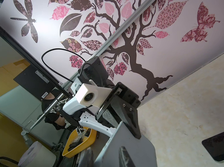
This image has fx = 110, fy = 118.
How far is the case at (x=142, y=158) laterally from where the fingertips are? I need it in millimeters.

50 mm right

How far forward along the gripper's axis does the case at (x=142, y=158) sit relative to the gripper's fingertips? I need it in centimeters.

3.0 cm

